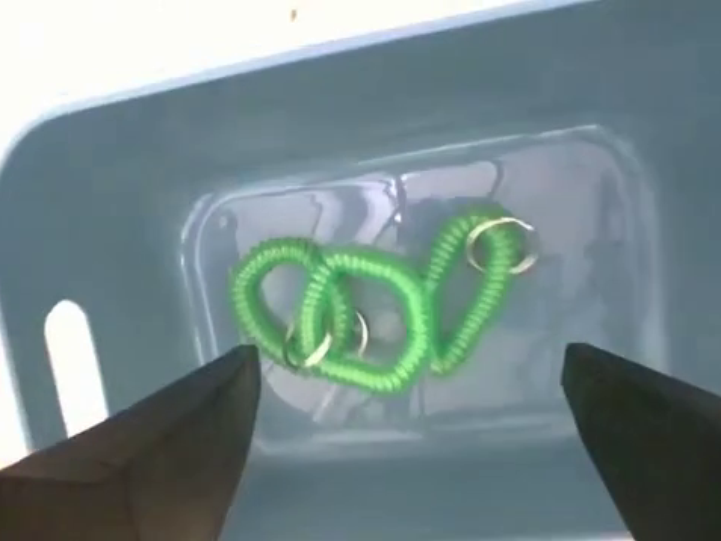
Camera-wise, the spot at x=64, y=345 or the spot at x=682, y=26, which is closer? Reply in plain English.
Of the spot at x=64, y=345 and the spot at x=682, y=26, the one in front from the camera's view is the spot at x=682, y=26.

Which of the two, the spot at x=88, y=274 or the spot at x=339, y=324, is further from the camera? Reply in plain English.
In terms of distance to the camera, between the spot at x=88, y=274 and the spot at x=339, y=324 the larger belongs to the spot at x=339, y=324.

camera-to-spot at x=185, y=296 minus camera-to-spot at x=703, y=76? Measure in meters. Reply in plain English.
The camera's distance to the spot at x=185, y=296 is greater than its distance to the spot at x=703, y=76 by 0.065 m.

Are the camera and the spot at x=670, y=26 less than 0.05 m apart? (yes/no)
No.

